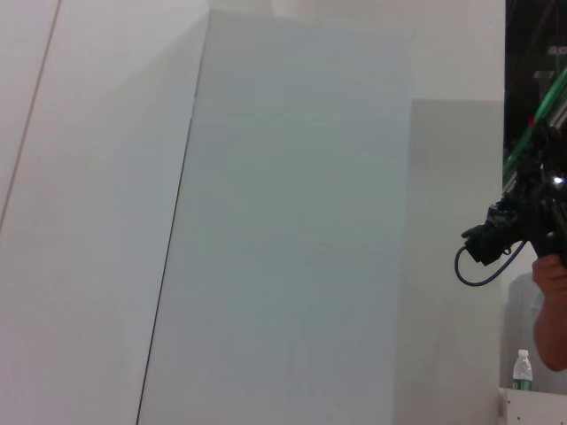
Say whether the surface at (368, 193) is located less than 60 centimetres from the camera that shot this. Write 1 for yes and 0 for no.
0
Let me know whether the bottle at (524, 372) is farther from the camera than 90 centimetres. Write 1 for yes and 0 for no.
1
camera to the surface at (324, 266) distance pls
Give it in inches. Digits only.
34.8
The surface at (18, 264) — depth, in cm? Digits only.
53.9
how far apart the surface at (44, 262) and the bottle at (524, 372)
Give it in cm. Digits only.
195.8
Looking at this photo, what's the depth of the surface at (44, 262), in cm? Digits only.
57.9
